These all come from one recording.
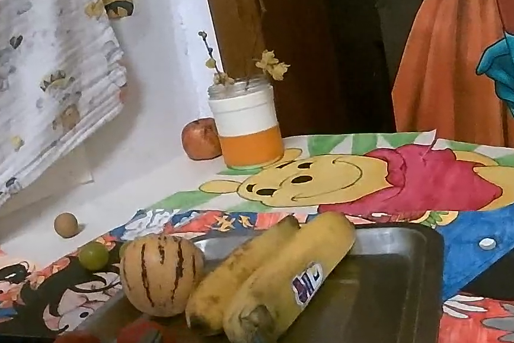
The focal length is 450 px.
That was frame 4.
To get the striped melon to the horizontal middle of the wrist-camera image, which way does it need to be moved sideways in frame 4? Right.
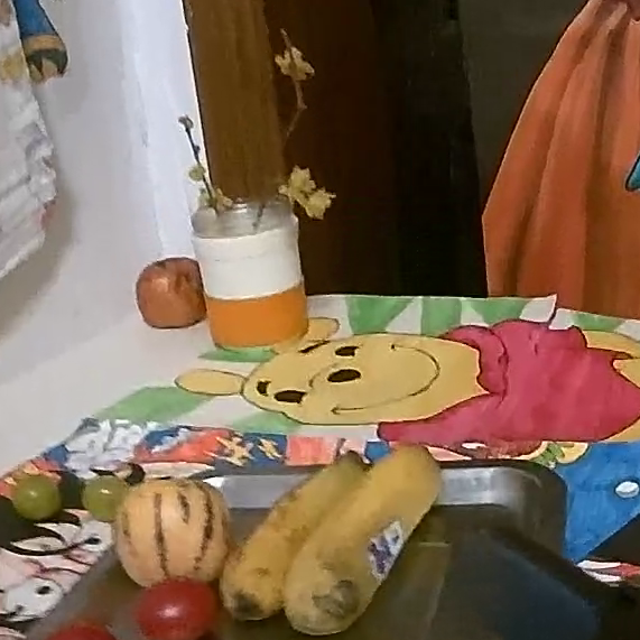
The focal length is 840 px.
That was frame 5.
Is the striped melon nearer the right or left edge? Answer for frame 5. Left.
